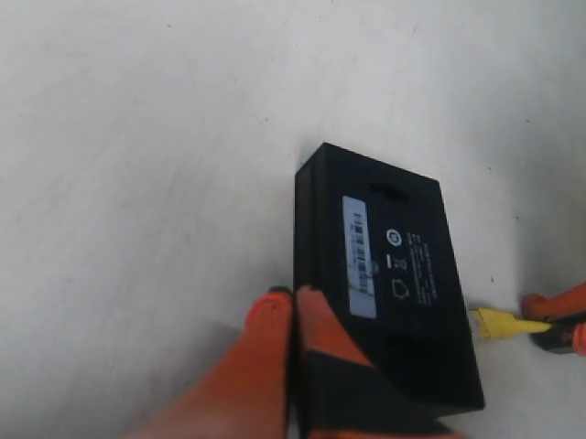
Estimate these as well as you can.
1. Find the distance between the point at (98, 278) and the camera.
Approx. 12.3cm.
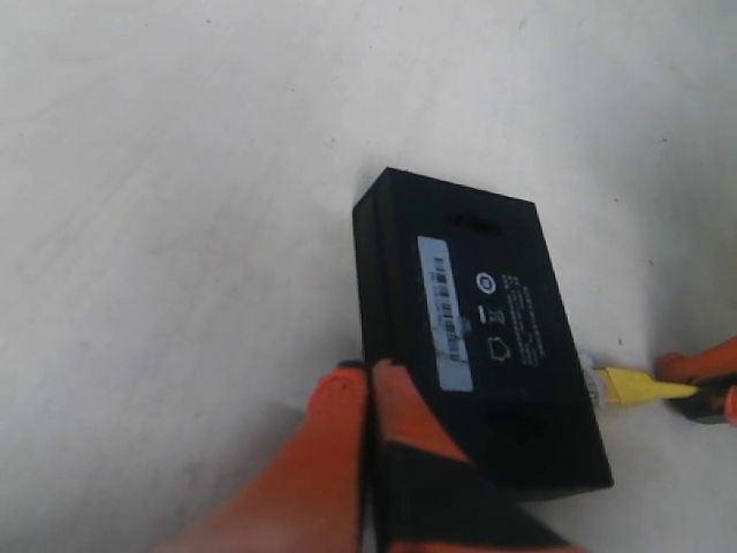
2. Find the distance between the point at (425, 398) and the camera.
Approx. 12.0cm.
